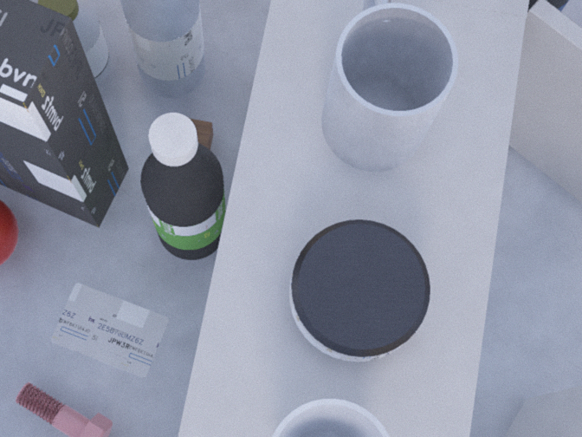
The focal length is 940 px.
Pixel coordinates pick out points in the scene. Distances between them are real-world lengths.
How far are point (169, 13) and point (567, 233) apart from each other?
1.288ft

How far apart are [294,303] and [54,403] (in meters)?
0.279

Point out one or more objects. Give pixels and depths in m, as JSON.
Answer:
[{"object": "box", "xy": [0, 98], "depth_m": 0.538}, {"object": "mug", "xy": [388, 77], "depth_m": 0.634}, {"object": "bottle", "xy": [184, 189], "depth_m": 0.639}, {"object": "can", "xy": [358, 290], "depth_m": 0.566}]

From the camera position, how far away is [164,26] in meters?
0.704

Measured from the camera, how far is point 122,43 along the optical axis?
84.9cm

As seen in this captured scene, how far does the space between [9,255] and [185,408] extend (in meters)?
0.268

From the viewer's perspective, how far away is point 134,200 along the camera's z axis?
0.812 m

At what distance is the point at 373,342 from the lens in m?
0.559

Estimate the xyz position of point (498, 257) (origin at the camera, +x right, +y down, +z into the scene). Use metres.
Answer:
(0.179, 0.033, 0.815)

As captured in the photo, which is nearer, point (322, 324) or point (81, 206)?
point (322, 324)

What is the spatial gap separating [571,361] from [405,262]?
293mm

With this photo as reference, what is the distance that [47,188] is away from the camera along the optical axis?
0.735 m

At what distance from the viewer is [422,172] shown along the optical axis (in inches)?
24.60

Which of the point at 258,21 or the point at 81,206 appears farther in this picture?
the point at 258,21

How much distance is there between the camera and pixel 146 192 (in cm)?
66.4

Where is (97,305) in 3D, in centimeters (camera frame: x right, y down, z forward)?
(-16.3, 7.3, 78.6)

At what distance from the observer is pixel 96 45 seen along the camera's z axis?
780 millimetres

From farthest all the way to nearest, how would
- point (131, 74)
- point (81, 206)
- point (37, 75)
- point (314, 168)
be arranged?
point (131, 74)
point (81, 206)
point (314, 168)
point (37, 75)
